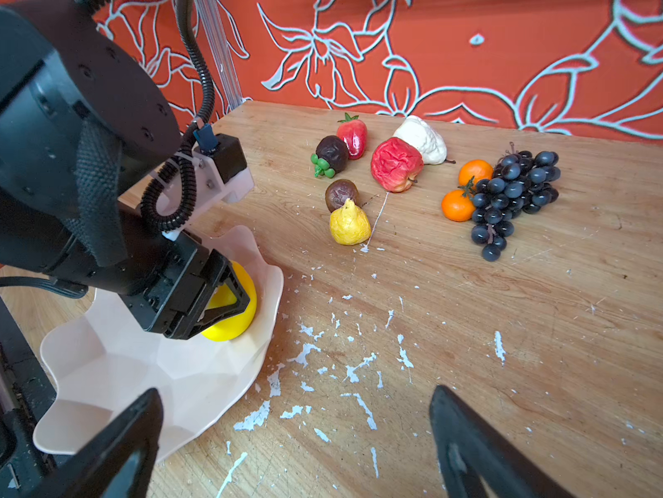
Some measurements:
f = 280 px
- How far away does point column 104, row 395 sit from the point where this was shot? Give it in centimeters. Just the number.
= 25.7
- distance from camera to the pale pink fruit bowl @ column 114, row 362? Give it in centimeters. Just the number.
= 28.4
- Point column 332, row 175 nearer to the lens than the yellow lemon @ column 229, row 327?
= no
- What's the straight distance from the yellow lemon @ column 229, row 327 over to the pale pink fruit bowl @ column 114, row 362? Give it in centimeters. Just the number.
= 14.5
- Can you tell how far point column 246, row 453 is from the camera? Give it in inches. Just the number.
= 9.8
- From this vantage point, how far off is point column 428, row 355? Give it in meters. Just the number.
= 0.297
